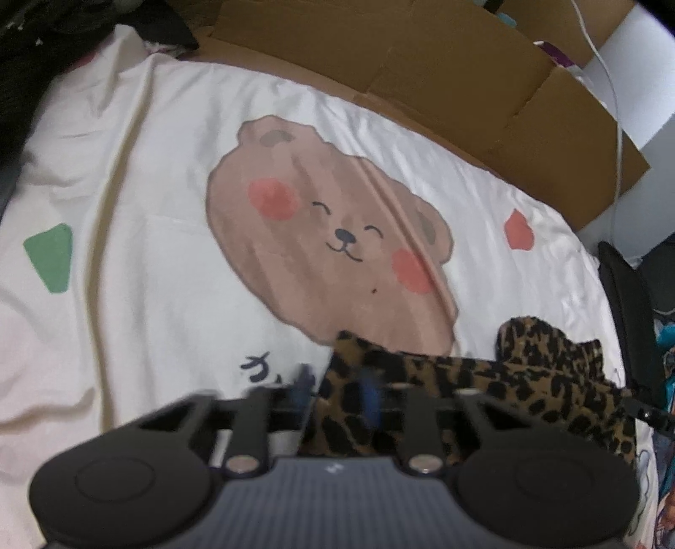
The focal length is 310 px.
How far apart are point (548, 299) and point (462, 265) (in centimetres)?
13.6

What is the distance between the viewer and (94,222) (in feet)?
0.469

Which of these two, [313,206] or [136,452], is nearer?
[136,452]

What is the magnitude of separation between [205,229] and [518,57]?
44.2cm

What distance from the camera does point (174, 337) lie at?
0.476ft

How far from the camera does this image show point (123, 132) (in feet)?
0.564

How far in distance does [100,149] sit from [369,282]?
8.80 inches

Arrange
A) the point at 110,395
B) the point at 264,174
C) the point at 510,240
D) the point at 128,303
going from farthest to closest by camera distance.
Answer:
1. the point at 510,240
2. the point at 264,174
3. the point at 128,303
4. the point at 110,395

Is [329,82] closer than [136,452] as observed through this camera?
No

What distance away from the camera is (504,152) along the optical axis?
15.44 inches

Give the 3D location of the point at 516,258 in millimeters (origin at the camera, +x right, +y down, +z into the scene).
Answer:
(198, -41, 296)

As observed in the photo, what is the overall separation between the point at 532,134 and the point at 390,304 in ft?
1.252

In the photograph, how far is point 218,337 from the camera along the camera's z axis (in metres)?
0.155

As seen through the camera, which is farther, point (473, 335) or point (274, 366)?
point (473, 335)

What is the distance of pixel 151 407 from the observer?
125mm

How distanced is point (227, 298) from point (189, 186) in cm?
8.7

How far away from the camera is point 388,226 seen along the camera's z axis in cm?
23.5

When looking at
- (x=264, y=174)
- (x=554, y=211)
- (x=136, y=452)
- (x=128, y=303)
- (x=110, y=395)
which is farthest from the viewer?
(x=554, y=211)

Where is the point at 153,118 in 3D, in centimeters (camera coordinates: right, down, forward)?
(-15.2, -15.0, 20.0)

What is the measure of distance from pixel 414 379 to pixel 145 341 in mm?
139

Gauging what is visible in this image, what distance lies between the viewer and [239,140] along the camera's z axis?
223 mm

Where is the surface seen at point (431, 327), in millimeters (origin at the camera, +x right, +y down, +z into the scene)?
(68, 21, 209)

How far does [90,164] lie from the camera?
0.514 ft
